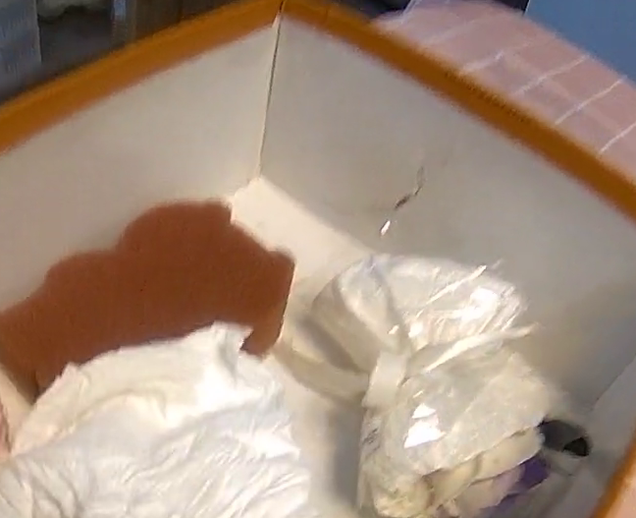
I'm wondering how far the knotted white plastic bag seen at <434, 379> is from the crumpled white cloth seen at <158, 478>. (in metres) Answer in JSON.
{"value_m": 0.107}
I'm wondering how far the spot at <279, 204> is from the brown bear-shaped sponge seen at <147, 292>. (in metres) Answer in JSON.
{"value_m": 0.120}
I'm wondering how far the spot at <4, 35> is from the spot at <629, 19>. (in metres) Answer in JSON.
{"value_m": 1.587}
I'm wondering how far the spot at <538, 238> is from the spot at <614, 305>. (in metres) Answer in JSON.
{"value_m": 0.043}
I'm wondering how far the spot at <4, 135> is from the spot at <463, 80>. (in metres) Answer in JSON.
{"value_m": 0.181}
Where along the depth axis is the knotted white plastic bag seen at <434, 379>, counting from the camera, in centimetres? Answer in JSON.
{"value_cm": 25.7}
